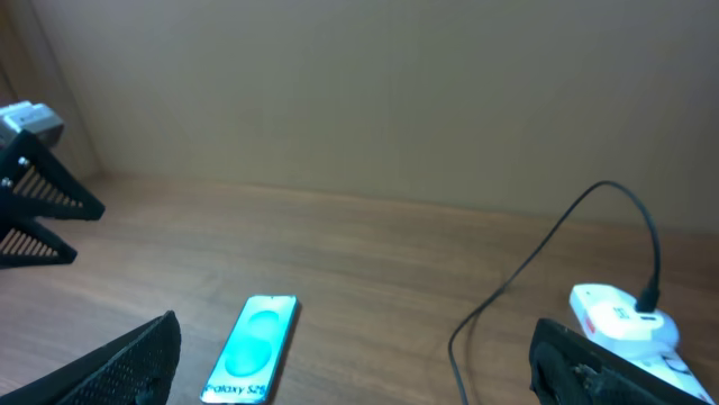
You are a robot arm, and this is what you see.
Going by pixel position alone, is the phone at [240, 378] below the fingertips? Yes
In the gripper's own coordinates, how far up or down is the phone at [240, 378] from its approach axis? Down by 244 mm
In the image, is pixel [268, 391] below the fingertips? Yes
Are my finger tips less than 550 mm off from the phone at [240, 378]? Yes
